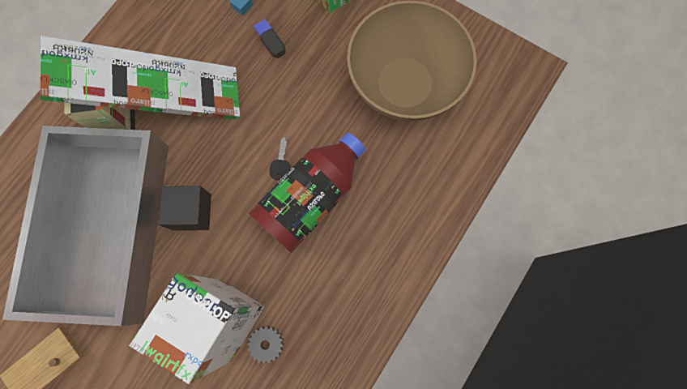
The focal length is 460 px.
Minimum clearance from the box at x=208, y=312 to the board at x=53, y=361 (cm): 12 centimetres
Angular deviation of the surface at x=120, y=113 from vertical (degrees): 0 degrees
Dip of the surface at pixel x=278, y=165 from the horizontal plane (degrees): 0 degrees
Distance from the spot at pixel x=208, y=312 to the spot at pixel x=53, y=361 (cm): 25 centimetres
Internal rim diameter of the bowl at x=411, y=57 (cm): 14 centimetres
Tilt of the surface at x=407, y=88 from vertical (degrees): 90 degrees
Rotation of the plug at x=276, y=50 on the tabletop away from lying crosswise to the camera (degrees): 56 degrees
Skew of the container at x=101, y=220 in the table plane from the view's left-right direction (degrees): 87 degrees
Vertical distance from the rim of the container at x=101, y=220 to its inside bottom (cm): 5 centimetres
